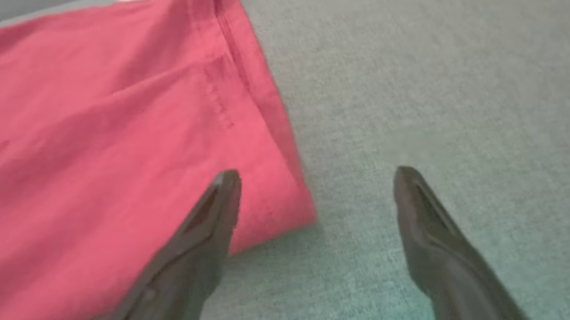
Prompt: How far back from the lens is pixel <213, 200>? (Unit: cm) Use a full sentence.
Response: By my estimate, pixel <213, 200> is 10 cm from the camera.

Prompt: Estimate the distance between the camera and pixel <424, 211>. (Unit: cm) Use a full sentence.
Response: The range from the camera to pixel <424, 211> is 9 cm.

Prompt: In terms of depth, which comes first from the camera: pixel <313, 34> or pixel <212, 153>? Use a full sentence.
Response: Between pixel <313, 34> and pixel <212, 153>, the one closer to the camera is pixel <212, 153>.

Prompt: Camera-wise, pixel <503, 205> or pixel <323, 28>, which is closer? Use a full sentence.
Response: Pixel <503, 205> and pixel <323, 28> differ in depth, and the closer of them is pixel <503, 205>.

